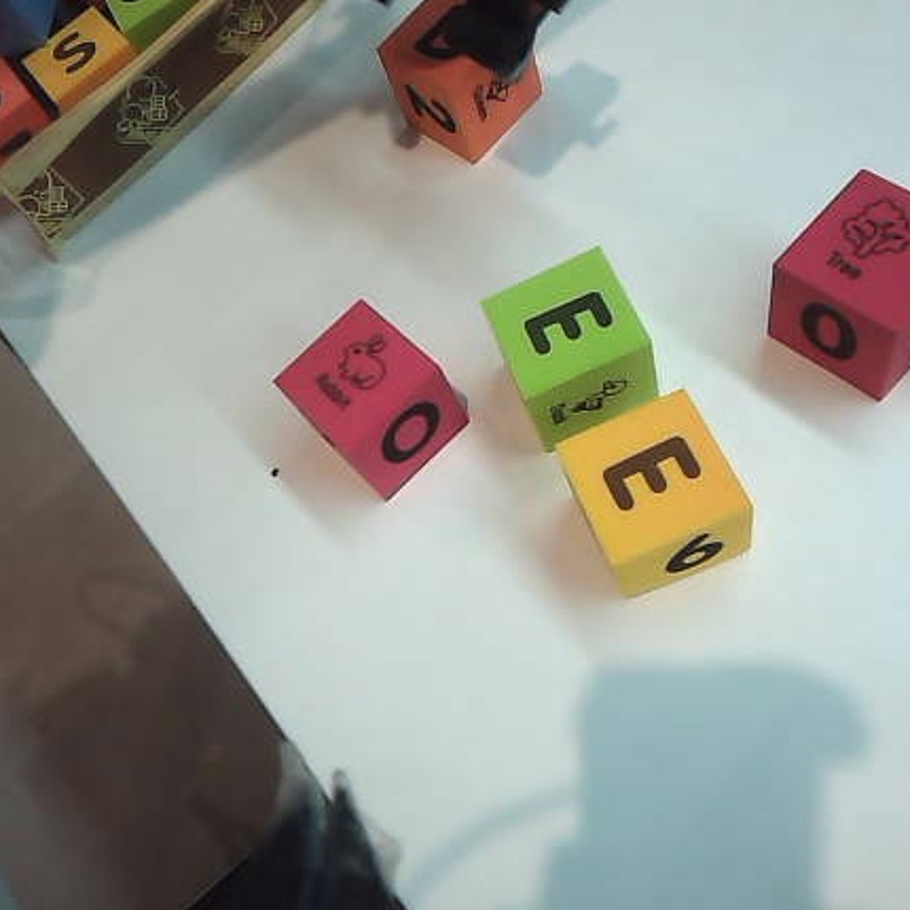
- If the red block at column 872, row 280 tows the lime-green block at column 576, row 346 behind it, which way is the pair heading in the image, left or right?
= right
- Seen from the reverse side of a transparent slide of this photo, which side of the yellow cube at column 661, row 494 is the orange block at column 453, row 100 on: left or right?
= right
- Should someone behind the camera, looking the same way, grab the yellow cube at column 661, row 494 with their left or right hand to avoid reaching across their body?
= right
- If you push the lime-green block at column 576, row 346 sideways from its right side, as seen from the camera, does it move away from the gripper or toward the gripper?
= toward the gripper
- In this photo, which edge of the orange block at column 453, row 100 faces toward the red block at column 872, row 280: left or right?
= right
